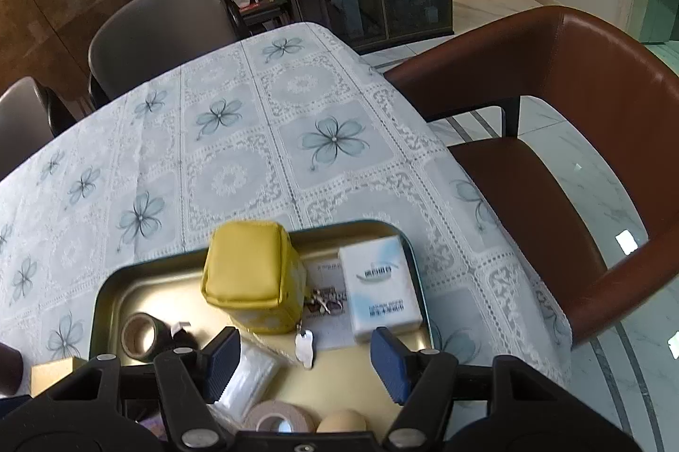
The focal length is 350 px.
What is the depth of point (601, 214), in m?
0.979
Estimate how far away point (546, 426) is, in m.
0.052
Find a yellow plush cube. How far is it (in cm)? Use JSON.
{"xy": [253, 274], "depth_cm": 24.0}
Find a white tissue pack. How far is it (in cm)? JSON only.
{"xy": [381, 297], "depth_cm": 25.6}
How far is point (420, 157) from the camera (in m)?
0.346
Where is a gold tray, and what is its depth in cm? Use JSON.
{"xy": [161, 288], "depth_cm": 33.9}
